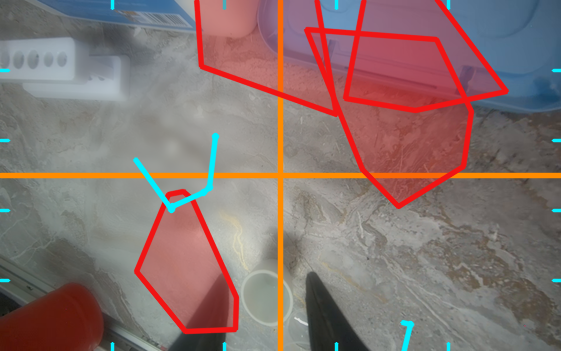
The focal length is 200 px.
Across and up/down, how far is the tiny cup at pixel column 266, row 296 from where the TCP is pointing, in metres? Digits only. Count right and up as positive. +0.001, -0.093
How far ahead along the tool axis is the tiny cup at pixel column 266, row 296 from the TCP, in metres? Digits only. 0.054
